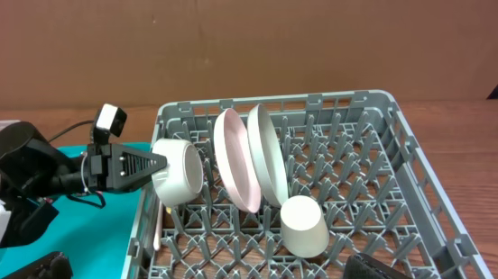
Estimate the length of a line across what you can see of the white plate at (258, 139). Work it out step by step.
Real size ≈ 16.0 cm
Edges: (254, 107), (279, 206)
Size in the image = √((279 - 254)² + (206 - 107)²) = 102 px
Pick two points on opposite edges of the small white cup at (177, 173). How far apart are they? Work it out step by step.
Real size ≈ 10.5 cm
Edges: (177, 139), (177, 204)
Size in the image = 204 - 139 = 65 px
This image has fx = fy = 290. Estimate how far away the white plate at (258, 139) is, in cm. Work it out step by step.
Depth = focal length × real size / size in the image = 290 × 16.0 / 102 = 45.5 cm
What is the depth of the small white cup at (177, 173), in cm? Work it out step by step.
Depth = focal length × real size / size in the image = 290 × 10.5 / 65 = 46.8 cm
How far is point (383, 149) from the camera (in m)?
0.592
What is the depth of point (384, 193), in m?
0.526
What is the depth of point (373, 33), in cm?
60.3
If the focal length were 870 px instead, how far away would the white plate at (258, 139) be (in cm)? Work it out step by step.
Depth = focal length × real size / size in the image = 870 × 16.0 / 102 = 136.5 cm
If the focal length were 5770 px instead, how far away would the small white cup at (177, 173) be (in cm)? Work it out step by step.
Depth = focal length × real size / size in the image = 5770 × 10.5 / 65 = 932.1 cm
